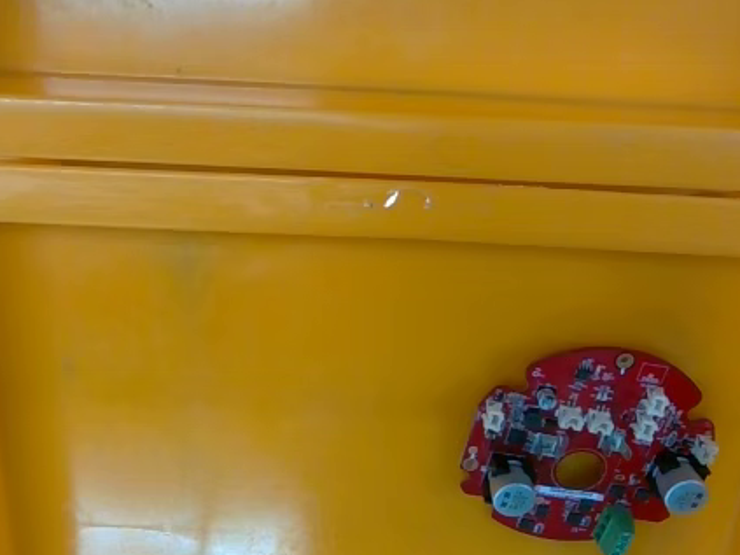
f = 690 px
**Do you know how wide the board is? (in centimetres) Digits only.**
8.7

**what depth is the board at
(in centimetres) Digits only.**
26.0

